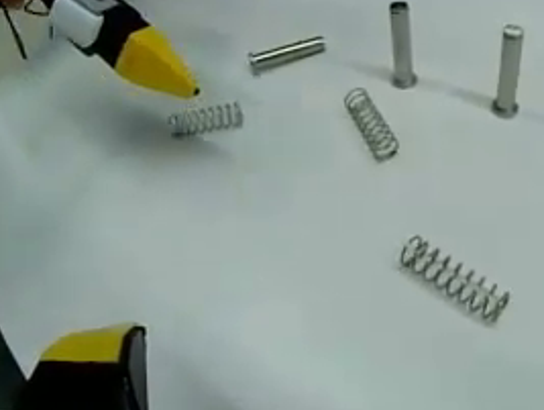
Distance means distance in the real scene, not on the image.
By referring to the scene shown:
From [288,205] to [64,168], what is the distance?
0.648 ft

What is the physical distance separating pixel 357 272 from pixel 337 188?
0.173 feet

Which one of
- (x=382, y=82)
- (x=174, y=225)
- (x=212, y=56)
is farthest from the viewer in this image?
(x=212, y=56)

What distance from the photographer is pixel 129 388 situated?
0.075m

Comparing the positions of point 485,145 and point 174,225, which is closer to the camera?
point 485,145

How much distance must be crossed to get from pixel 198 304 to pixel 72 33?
5.96 inches

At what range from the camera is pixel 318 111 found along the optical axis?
0.273m

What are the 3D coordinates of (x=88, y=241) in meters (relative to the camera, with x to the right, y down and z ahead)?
(-0.119, 0.026, 0.260)

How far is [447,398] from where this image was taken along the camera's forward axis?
0.150m

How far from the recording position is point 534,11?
0.941 feet

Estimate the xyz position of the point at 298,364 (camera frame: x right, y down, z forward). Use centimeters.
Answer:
(0.9, 6.9, 17.9)

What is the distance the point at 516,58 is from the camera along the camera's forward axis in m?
0.196

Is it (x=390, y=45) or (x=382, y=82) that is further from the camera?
(x=390, y=45)

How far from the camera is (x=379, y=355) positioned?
0.558 feet

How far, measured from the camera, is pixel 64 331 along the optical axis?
8.81 inches

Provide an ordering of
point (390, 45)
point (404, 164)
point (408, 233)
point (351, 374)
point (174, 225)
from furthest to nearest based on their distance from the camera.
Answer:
1. point (390, 45)
2. point (174, 225)
3. point (404, 164)
4. point (408, 233)
5. point (351, 374)

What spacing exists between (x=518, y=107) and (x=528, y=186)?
2.45 inches

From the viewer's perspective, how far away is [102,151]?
314mm

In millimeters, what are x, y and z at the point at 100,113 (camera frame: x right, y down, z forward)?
(-152, -73, 351)

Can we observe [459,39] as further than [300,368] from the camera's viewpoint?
Yes

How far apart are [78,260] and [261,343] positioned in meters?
0.136

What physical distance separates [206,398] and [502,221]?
163mm

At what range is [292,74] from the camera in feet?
1.007
